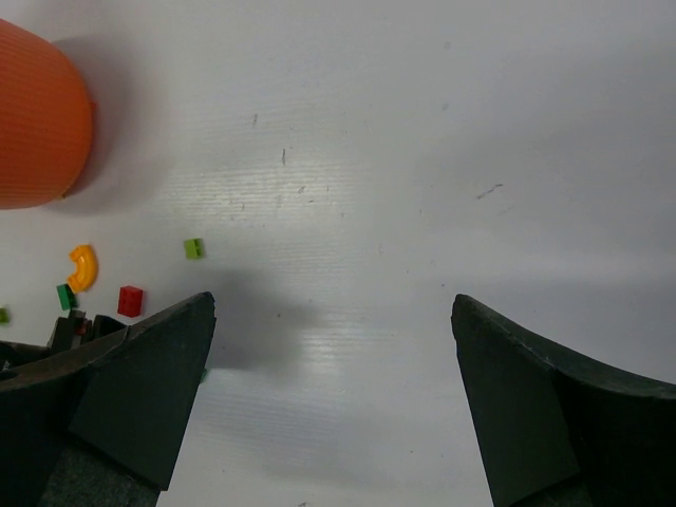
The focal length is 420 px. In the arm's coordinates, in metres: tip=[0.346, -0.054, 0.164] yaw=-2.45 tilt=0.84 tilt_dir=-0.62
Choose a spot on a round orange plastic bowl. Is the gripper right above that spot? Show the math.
Round orange plastic bowl: at (45, 108)
Spot straight below the gripper: (400, 262)
Offset right in the picture: about -0.245 m
Offset up in the picture: about 0.110 m
Picture right, in the arm's axes = (cos(yaw), sin(yaw)) = (cos(-2.45), sin(-2.45)) = (-0.770, -0.638)
Picture up, in the arm's axes = (-sin(yaw), cos(yaw)) = (0.638, -0.770)
Move = offset right * picture right + offset up * picture up = -0.245 * (-0.770, -0.638) + 0.110 * (0.638, -0.770) = (0.259, 0.072) m
New position = tip + move = (0.346, -0.054) + (0.259, 0.072) = (0.605, 0.018) m
Distance to move = sqrt(0.259^2 + 0.072^2) = 0.269 m
Lined up (within 0.02 m)? 0.269 >= 0.02, so no
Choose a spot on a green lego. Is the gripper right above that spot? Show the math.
Green lego: at (193, 245)
Spot straight below the gripper: (400, 262)
Offset right in the picture: about -0.166 m
Offset up in the picture: about 0.010 m
Picture right, in the arm's axes = (cos(yaw), sin(yaw)) = (cos(-2.45), sin(-2.45)) = (-0.770, -0.638)
Picture up, in the arm's axes = (-sin(yaw), cos(yaw)) = (0.638, -0.770)
Move = offset right * picture right + offset up * picture up = -0.166 * (-0.770, -0.638) + 0.010 * (0.638, -0.770) = (0.134, 0.098) m
New position = tip + move = (0.346, -0.054) + (0.134, 0.098) = (0.480, 0.044) m
Distance to move = sqrt(0.134^2 + 0.098^2) = 0.166 m
Lined up (within 0.02 m)? 0.166 >= 0.02, so no
